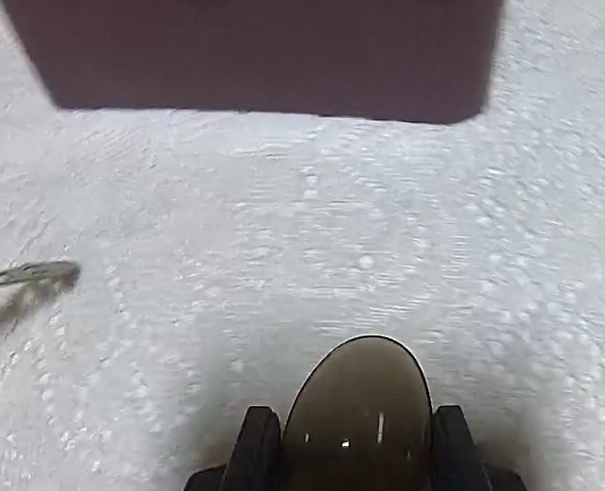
depth reading for the spot at x=201, y=335 (m) ... 0.145
depth reading for the spot at x=224, y=421 (m) ... 0.131
depth reading for the spot at x=276, y=13 (m) ... 0.157
depth reading for the spot at x=566, y=5 (m) ... 0.218
depth reading for the spot at x=499, y=245 (m) ... 0.149
depth reading for the spot at x=162, y=30 (m) ... 0.170
